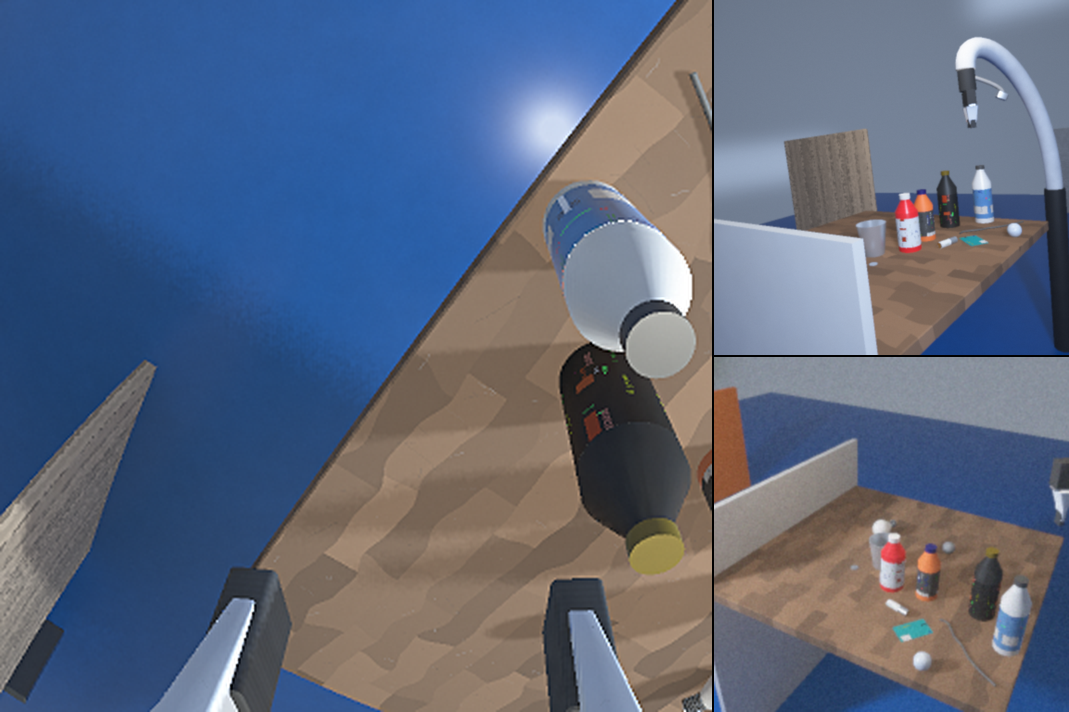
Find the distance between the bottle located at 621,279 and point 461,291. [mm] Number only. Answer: 191
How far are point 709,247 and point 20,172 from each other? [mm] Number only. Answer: 1435
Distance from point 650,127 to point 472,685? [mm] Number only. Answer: 622
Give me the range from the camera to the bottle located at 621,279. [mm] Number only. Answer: 247
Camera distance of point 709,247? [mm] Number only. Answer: 379
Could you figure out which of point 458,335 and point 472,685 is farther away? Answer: point 472,685
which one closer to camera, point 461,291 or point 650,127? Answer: point 650,127
